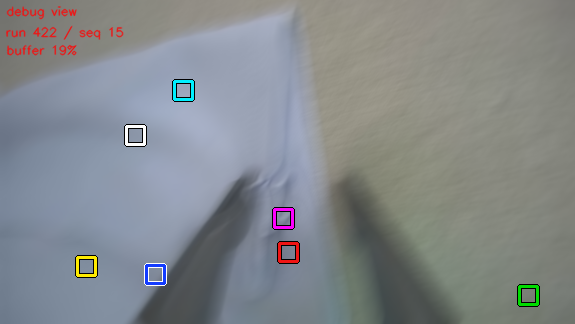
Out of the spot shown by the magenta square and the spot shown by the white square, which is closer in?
The spot shown by the magenta square.
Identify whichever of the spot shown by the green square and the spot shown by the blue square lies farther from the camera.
The spot shown by the blue square.
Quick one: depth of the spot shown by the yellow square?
13 cm.
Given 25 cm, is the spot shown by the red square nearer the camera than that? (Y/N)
Y.
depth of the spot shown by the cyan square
12 cm.
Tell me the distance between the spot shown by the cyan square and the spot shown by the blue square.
10 cm.
